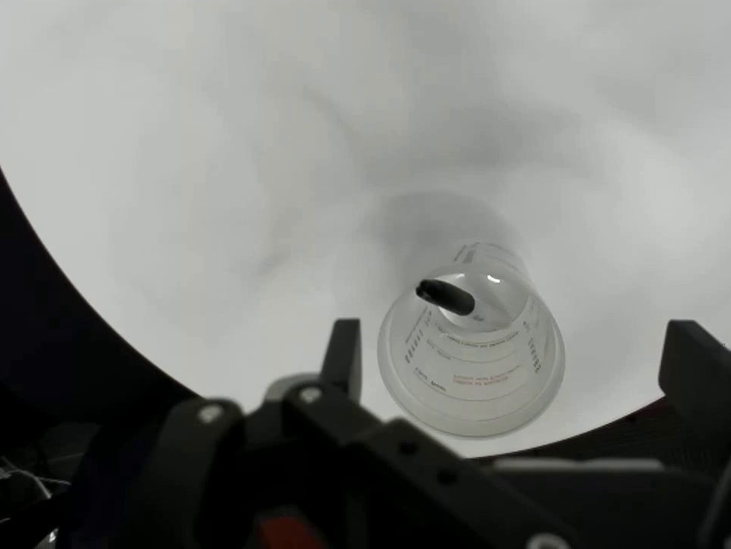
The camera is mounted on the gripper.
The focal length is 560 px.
The spot at (170, 193) sits 40.9 cm from the camera.
The depth of the spot at (298, 223) is 39.3 cm.
The spot at (633, 452) is more remote from the camera than the spot at (343, 431) by 102.4 cm.
From where the picture was taken, the spot at (107, 129) is about 40.5 cm away.
Seen from the camera, of the spot at (255, 72) and the spot at (339, 445) the further one is the spot at (255, 72).
In the real scene, the spot at (633, 452) and the spot at (170, 193) are separated by 108.5 cm, point to point.
The distance of the spot at (107, 129) from the spot at (298, 223) is about 14.9 cm.
